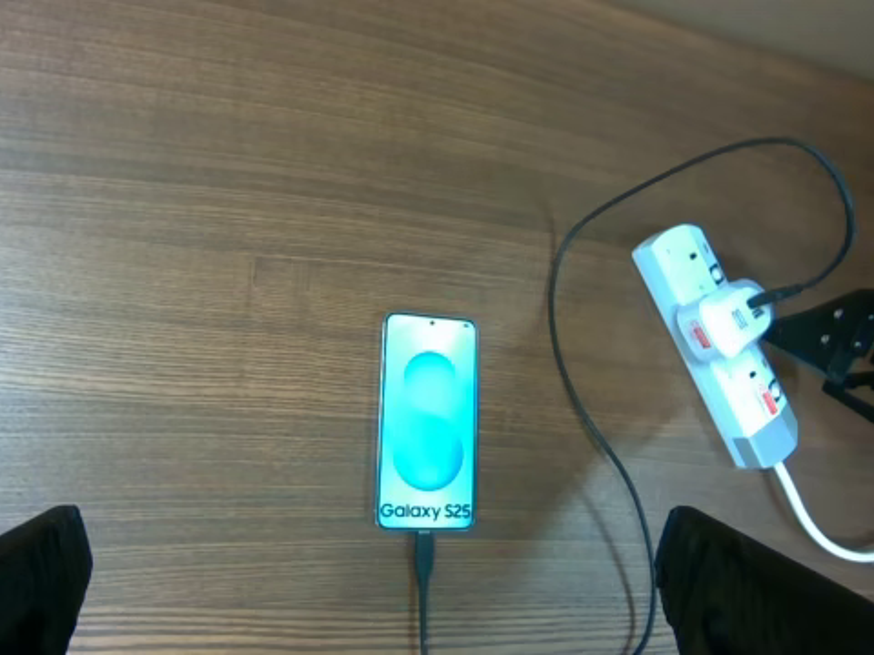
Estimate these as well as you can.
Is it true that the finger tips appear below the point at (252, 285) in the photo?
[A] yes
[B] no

[A] yes

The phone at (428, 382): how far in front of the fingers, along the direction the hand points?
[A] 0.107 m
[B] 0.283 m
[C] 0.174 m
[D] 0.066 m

[B] 0.283 m

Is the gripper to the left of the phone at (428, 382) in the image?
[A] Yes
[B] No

[A] Yes

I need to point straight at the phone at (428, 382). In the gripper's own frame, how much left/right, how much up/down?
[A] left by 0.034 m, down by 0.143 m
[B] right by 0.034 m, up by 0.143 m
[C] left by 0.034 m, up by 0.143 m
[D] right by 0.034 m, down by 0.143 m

[D] right by 0.034 m, down by 0.143 m

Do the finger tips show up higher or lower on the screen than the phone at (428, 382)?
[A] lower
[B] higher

[A] lower

